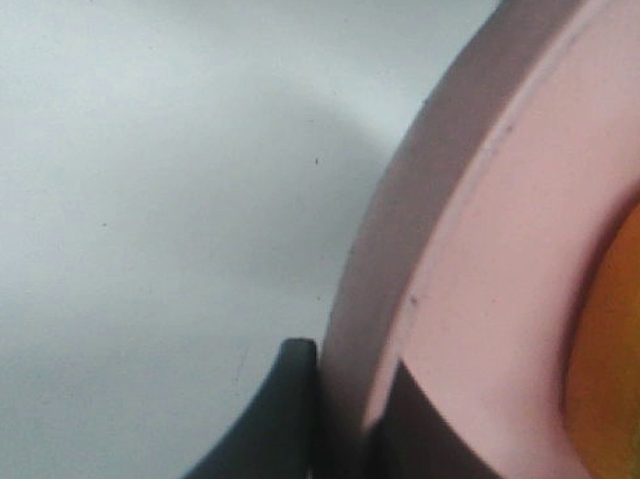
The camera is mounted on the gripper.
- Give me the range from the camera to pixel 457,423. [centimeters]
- 13.9 centimeters
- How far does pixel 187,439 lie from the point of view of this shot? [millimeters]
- 282 millimeters
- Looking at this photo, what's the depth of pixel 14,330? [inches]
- 8.8 inches
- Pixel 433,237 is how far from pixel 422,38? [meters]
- 0.269 meters
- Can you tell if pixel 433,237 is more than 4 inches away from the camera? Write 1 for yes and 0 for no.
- 0
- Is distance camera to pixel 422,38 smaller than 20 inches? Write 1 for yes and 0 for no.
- 1
